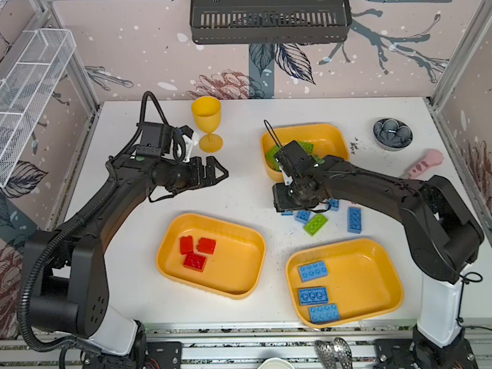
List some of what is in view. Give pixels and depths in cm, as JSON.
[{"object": "small red lego brick", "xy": [186, 243], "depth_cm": 91.0}, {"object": "blue lego brick", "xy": [320, 294], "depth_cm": 81.4}, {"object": "red lego brick", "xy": [206, 245], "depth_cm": 90.2}, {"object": "black hanging wire basket", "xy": [215, 19], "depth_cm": 97.2}, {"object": "white wire mesh shelf", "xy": [49, 51], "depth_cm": 94.9}]
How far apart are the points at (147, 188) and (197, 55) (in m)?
0.628
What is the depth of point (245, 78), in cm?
123.2
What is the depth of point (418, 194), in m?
0.545
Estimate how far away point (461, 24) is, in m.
1.075
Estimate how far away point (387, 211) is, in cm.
58.3
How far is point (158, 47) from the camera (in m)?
1.131
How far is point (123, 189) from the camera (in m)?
0.573
